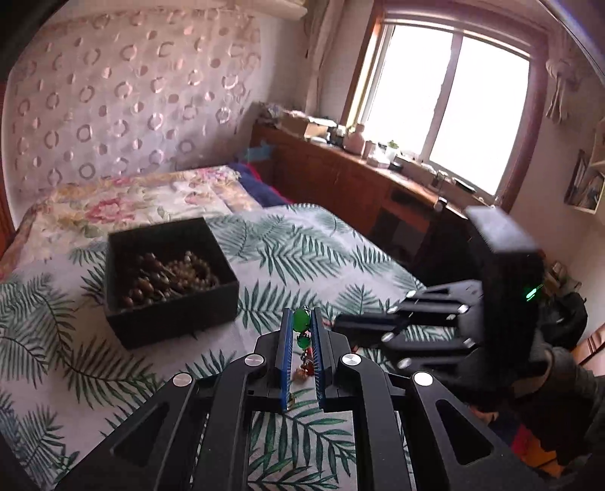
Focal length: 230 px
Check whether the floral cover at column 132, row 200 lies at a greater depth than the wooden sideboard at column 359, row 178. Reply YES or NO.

NO

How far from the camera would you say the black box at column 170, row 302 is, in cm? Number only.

16.7

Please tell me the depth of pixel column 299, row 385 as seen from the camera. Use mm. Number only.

195

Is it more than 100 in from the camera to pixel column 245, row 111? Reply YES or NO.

NO

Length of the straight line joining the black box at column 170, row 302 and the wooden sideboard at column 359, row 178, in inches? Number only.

55.0

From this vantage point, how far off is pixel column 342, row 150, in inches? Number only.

62.4

